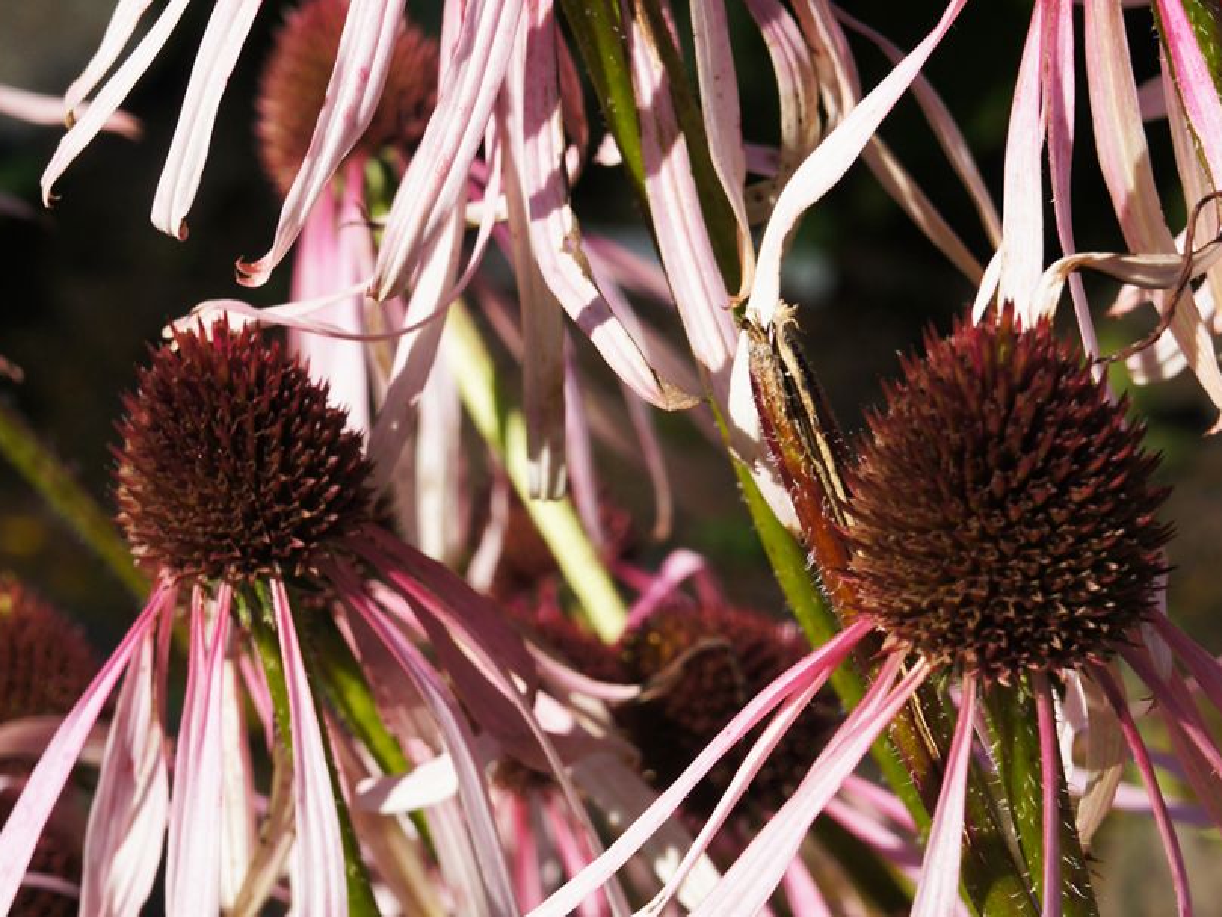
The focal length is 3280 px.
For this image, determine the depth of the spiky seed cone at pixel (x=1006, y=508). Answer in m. Roughly 0.280 m.
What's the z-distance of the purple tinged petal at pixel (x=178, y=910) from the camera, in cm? Estimated at 28.6 cm.
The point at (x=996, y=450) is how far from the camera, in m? 0.277 m.
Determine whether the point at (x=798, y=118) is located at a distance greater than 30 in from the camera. no
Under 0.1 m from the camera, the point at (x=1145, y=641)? no
